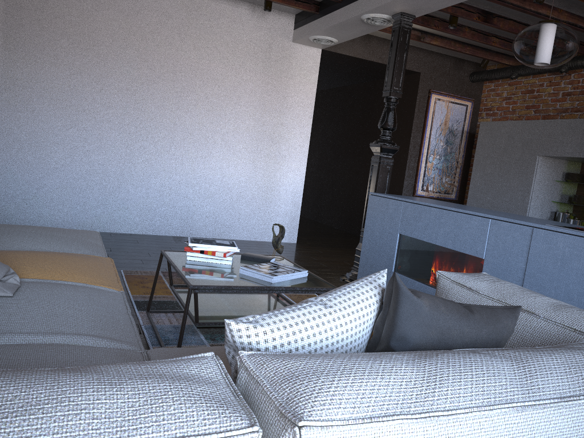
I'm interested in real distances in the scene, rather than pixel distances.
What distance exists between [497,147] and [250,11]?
3.30 meters

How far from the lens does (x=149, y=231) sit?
569 centimetres

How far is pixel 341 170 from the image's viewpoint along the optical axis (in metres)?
8.56

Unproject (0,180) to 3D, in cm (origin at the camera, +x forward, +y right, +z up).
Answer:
(503, -290, 42)

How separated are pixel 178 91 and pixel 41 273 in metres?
3.84

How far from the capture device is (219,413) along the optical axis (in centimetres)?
69

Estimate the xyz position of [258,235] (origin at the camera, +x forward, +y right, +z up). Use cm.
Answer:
(622, -42, -16)

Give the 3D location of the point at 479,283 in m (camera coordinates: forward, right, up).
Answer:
(1.87, 0.70, -0.23)

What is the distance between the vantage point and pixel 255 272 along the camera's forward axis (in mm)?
2549

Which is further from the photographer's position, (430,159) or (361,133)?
(361,133)

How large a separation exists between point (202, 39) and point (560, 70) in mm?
4068

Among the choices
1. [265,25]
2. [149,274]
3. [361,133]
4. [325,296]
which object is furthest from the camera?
[361,133]

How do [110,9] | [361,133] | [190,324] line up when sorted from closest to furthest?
1. [190,324]
2. [110,9]
3. [361,133]

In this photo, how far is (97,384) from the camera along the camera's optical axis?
2.27 ft

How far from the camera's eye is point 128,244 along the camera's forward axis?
501cm

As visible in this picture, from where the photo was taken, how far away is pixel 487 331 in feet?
4.02

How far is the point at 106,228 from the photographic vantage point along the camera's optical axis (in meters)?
5.51

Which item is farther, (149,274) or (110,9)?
(110,9)

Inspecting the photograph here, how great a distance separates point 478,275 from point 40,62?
4.77 meters

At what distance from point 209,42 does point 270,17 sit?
31.5 inches

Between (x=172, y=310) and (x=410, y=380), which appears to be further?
(x=172, y=310)

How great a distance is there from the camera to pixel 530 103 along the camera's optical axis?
648cm

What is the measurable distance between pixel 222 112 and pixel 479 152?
10.5ft
